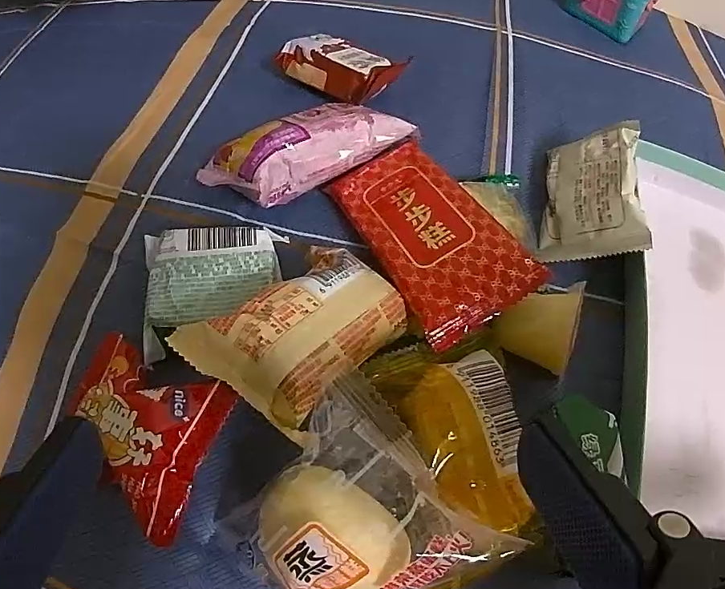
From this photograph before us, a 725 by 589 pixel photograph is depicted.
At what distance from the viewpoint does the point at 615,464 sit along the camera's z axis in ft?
0.553

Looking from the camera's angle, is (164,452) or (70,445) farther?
(164,452)

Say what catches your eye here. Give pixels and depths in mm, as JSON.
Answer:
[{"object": "pale round cake", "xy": [348, 538], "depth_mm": 141}, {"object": "red packet", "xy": [432, 238], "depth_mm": 225}]

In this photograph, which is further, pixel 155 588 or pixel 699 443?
pixel 699 443

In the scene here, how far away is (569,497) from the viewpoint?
0.085 m

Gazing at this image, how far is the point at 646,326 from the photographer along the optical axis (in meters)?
0.208

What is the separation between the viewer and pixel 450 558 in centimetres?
13.5

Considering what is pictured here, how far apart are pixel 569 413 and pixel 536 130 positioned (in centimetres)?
19.7

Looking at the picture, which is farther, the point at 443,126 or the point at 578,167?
the point at 443,126

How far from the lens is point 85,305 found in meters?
0.234

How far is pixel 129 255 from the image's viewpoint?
0.249m

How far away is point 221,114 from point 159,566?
0.878 ft

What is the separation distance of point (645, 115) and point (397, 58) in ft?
0.644

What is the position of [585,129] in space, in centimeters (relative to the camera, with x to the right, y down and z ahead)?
(15.7, -11.1, 30.4)

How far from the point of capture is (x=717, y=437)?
21.0 cm

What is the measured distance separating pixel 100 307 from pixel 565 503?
23.3 cm

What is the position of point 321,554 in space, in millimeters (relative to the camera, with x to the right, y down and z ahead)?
(-11, 82, 140)

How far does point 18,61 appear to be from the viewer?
340 mm
